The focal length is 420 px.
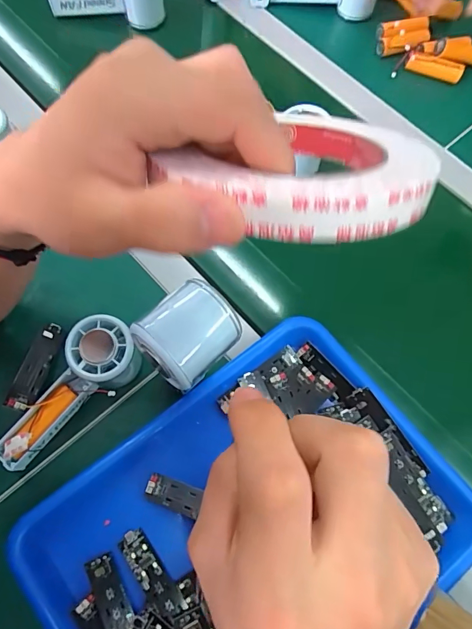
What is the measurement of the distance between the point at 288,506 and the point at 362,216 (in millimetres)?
95

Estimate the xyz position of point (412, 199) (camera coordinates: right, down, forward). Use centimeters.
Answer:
(6.1, -4.0, 15.4)

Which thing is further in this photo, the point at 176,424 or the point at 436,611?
the point at 176,424

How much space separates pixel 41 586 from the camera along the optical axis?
0.297m

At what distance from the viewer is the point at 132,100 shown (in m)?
0.137

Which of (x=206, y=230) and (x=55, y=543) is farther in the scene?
(x=55, y=543)

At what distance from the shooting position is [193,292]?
10.90 inches

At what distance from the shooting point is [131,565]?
1.064ft

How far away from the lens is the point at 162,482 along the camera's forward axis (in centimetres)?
34.8

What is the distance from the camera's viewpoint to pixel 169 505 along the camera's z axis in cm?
34.2

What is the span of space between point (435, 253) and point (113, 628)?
119.2cm

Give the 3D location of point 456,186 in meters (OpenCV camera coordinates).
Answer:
(0.271, -0.158, 0.550)

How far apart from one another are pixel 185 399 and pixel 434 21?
0.643 metres

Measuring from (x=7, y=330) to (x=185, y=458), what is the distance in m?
0.218

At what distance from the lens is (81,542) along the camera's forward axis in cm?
32.2

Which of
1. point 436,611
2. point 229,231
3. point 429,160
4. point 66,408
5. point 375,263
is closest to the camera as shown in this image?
point 229,231

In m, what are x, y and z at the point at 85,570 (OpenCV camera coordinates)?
(-0.122, 0.206, 0.316)

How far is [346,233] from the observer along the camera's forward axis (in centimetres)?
14.7

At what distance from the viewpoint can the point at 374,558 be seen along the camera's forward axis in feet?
0.416

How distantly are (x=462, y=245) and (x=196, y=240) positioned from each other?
115.8 cm

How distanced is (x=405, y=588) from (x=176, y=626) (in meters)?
0.240

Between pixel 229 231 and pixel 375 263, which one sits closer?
pixel 229 231

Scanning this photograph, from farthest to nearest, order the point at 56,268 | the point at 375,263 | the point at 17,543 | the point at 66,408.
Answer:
the point at 375,263 → the point at 56,268 → the point at 66,408 → the point at 17,543
